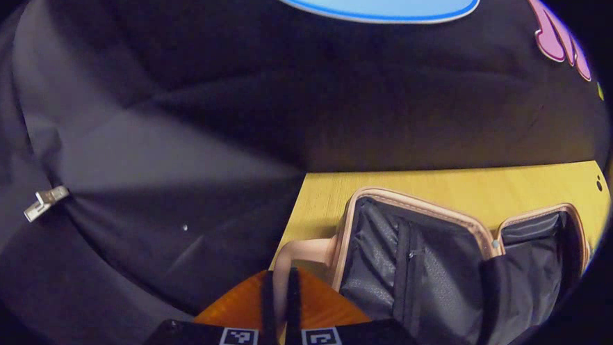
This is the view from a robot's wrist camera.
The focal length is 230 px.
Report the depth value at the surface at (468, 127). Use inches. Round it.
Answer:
About 12 inches.
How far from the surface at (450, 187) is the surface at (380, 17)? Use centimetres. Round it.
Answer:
About 35 centimetres.
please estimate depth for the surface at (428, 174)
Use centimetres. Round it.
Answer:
About 41 centimetres.
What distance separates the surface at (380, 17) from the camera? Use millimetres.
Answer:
About 183 millimetres.
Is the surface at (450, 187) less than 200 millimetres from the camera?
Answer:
No.
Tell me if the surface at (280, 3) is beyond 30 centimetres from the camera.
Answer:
No.
